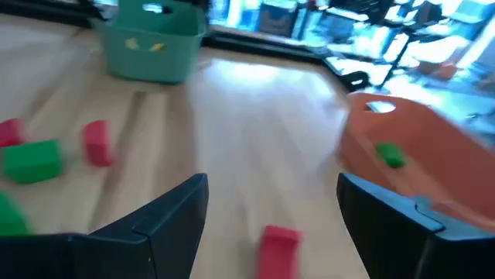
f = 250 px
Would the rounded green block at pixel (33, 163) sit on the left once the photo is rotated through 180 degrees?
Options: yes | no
no
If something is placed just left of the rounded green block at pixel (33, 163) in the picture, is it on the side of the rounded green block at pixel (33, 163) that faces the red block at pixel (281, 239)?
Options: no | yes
no
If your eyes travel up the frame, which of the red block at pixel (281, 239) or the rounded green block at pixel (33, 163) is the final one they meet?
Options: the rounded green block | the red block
the rounded green block
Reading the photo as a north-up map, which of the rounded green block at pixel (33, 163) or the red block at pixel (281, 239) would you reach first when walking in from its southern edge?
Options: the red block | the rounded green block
the red block
